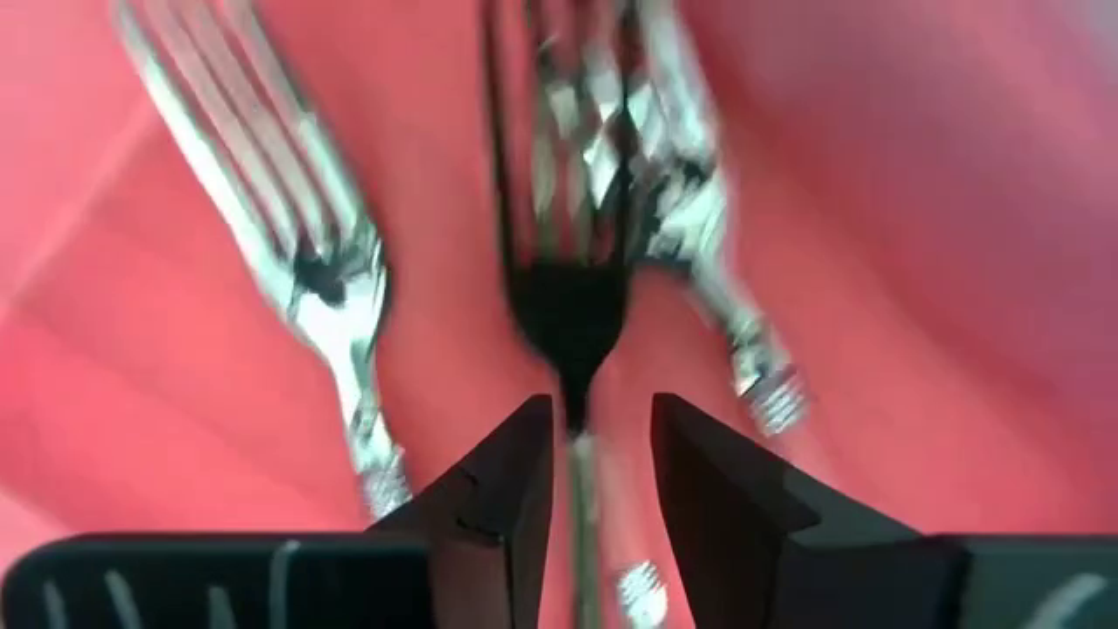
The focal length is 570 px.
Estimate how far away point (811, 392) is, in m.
0.124
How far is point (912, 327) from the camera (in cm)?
11.9
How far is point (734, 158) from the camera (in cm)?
10.9
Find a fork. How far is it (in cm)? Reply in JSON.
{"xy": [308, 241], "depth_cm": 10.9}
